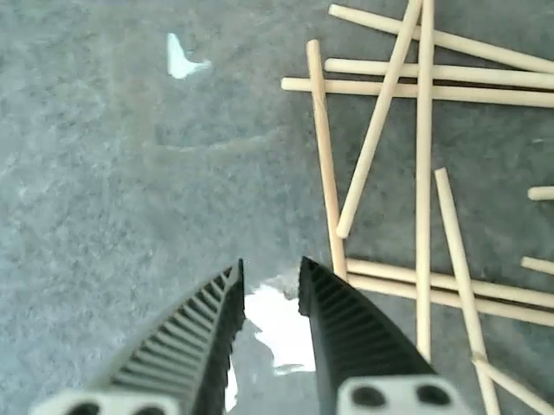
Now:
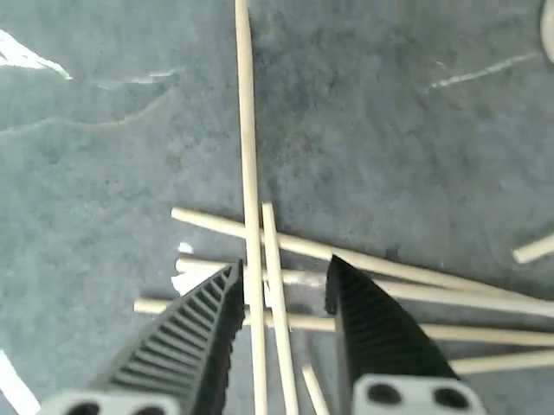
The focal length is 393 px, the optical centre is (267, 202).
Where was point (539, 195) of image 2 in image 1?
out of view
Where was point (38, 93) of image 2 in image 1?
out of view
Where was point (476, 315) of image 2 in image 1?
out of view
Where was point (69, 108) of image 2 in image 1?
out of view
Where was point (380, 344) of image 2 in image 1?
on the gripper
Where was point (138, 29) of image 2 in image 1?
out of view
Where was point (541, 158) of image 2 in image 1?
out of view
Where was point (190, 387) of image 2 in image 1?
on the gripper
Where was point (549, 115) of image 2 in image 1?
out of view
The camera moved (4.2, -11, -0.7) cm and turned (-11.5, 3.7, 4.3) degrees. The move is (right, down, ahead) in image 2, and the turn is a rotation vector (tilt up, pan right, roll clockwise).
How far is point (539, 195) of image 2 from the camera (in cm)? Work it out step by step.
In image 1: out of view, so can't triangulate
Estimated depth ≈ 13.6 cm
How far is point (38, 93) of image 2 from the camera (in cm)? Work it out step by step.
In image 1: out of view, so can't triangulate
Estimated depth ≈ 15.1 cm
